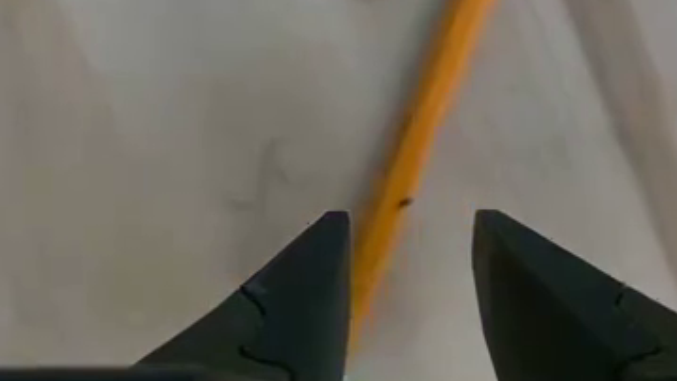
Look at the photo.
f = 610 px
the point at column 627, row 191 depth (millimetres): 118
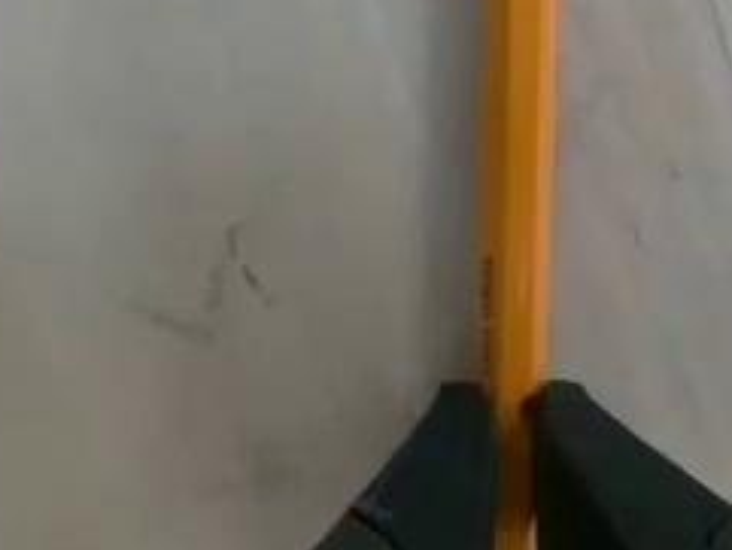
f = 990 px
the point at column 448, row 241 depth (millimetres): 100
